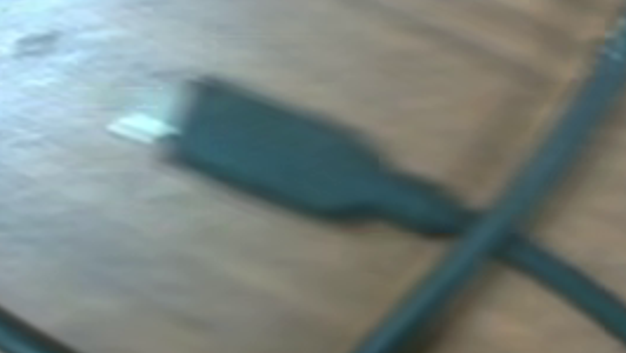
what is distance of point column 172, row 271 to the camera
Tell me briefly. 0.103 m, roughly.
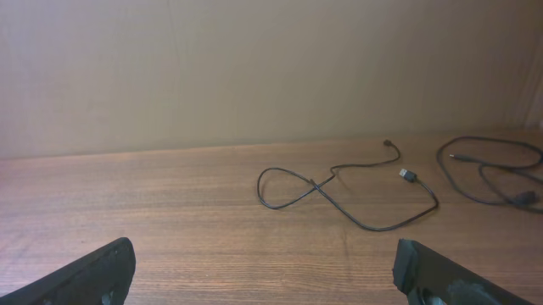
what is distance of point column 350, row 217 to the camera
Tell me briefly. 0.379 m, roughly.
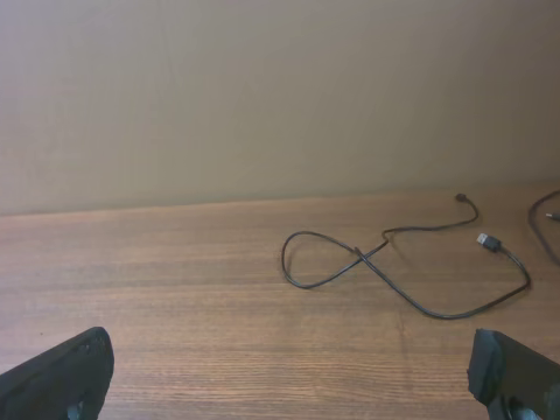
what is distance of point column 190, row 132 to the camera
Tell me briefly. 0.620 m, roughly.
